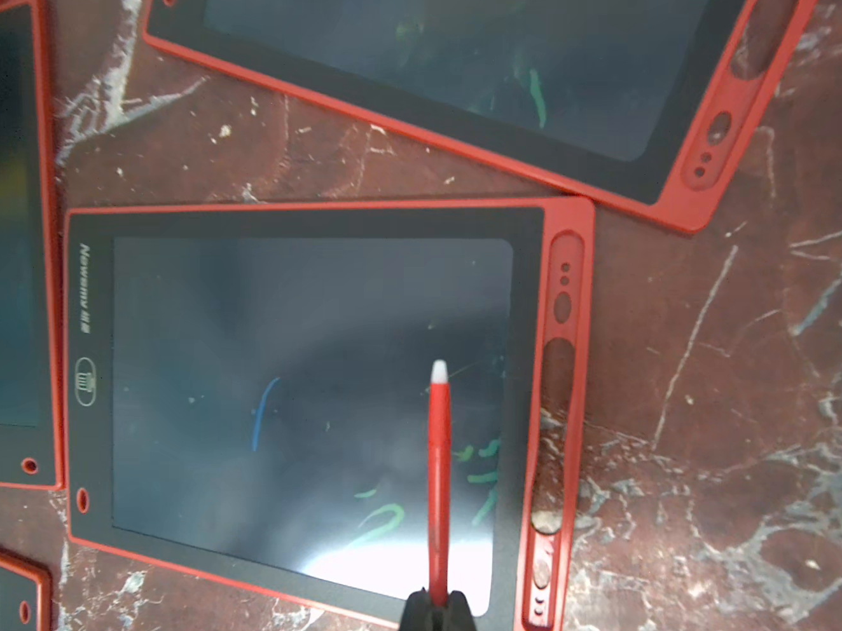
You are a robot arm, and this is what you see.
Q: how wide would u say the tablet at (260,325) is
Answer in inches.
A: Approximately 5.6 inches.
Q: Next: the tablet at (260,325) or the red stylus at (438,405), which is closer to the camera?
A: The red stylus.
